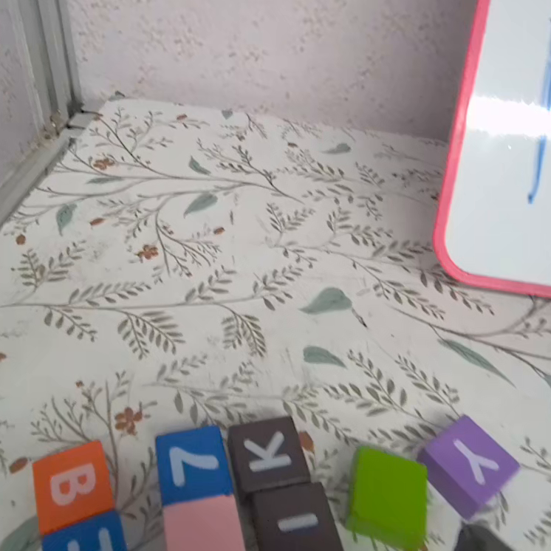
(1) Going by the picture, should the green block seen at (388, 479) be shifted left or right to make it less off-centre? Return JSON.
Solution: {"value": "left"}
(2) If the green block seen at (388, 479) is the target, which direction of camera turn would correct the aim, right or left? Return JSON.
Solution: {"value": "right"}
